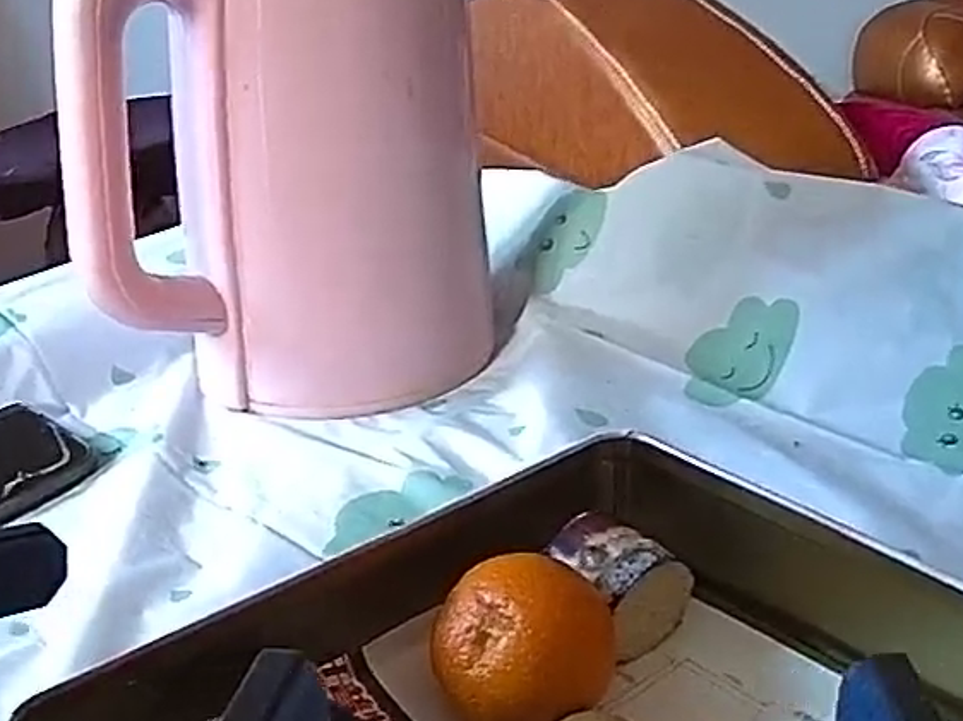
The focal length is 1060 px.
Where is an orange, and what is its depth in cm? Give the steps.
Position in the image: (521, 639)
Edges: (457, 712), (588, 581)
Size in pixels = sqrt((588 - 457)^2 + (712 - 581)^2) = 185 px
Actual size ≈ 4.5 cm
Depth = focal length * actual size / size in pixels = 1060 * 4.5 / 185 = 25.8 cm
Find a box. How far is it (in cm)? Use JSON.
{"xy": [797, 600], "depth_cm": 28.9}
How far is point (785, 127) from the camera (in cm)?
125.6
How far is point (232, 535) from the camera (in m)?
0.340
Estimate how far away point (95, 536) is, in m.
0.334
